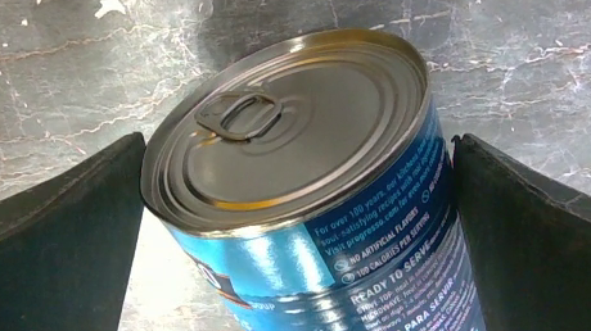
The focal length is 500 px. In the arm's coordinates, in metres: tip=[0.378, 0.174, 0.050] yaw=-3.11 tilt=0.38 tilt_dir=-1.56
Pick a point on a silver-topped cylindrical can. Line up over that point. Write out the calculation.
Silver-topped cylindrical can: at (297, 173)
Where the gripper would land: (300, 151)
Error right in the image: about -0.001 m
Error up in the image: about 0.011 m (measured in the arm's xy plane; from this camera angle, the point appears below the landing spot)
Image right, in the arm's axes = (cos(yaw), sin(yaw)) = (cos(-3.11), sin(-3.11)) = (-1.000, -0.032)
Image up, in the arm's axes = (-sin(yaw), cos(yaw)) = (0.032, -1.000)
Move = error right * image right + error up * image up = -0.001 * (-1.000, -0.032) + 0.011 * (0.032, -1.000) = (0.001, -0.011) m
New position = tip + move = (0.378, 0.174) + (0.001, -0.011) = (0.379, 0.163) m
Distance to move = sqrt(0.001^2 + (-0.011)^2) = 0.011 m
Lined up before the move (within 0.02 m)? 0.011 < 0.02, so yes
